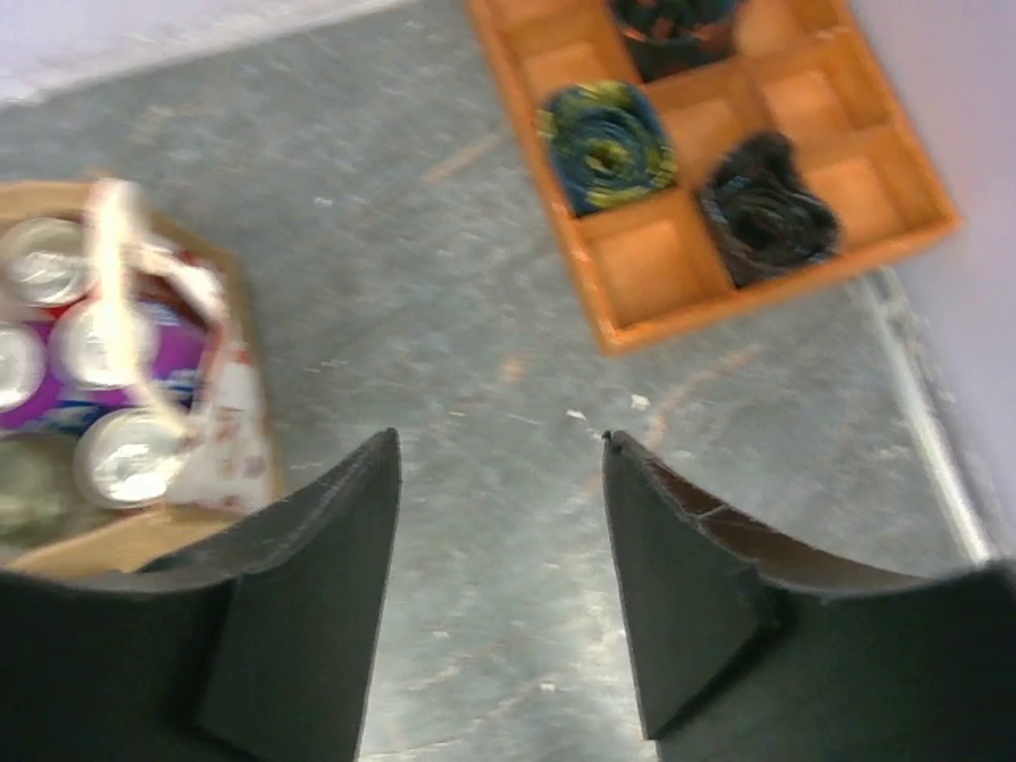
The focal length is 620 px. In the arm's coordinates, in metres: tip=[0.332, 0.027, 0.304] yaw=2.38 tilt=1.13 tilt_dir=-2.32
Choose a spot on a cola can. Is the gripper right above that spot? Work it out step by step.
Cola can: at (48, 273)
Going straight down, the gripper lands at: (513, 506)
Offset right in the image: about -0.267 m
Offset up in the image: about 0.125 m
Image right, in the arm's axes = (cos(yaw), sin(yaw)) = (cos(2.38), sin(2.38)) = (-0.724, 0.690)
Image up, in the arm's axes = (-sin(yaw), cos(yaw)) = (-0.690, -0.724)
Move = offset right * image right + offset up * image up = -0.267 * (-0.724, 0.690) + 0.125 * (-0.690, -0.724) = (0.107, -0.275) m
New position = tip + move = (0.332, 0.027) + (0.107, -0.275) = (0.439, -0.248) m
Length of the move = sqrt(0.107^2 + (-0.275)^2) = 0.295 m
Lined up (within 0.02 m)? 0.295 >= 0.02, so no
